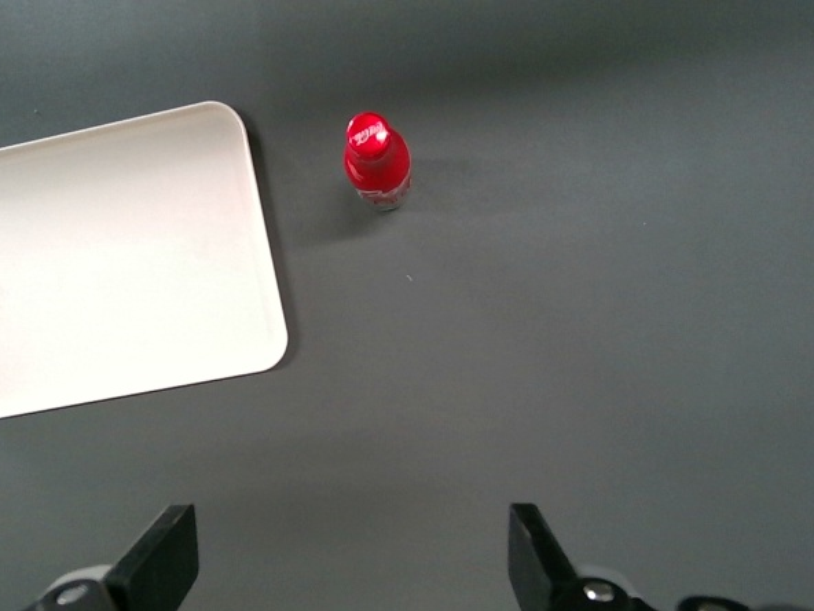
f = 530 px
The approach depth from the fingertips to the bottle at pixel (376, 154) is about 221 mm.
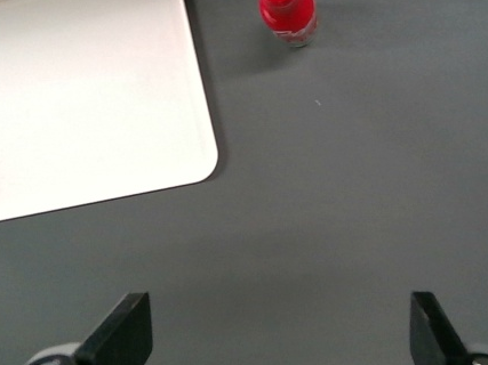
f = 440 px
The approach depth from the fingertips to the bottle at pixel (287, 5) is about 223 mm.
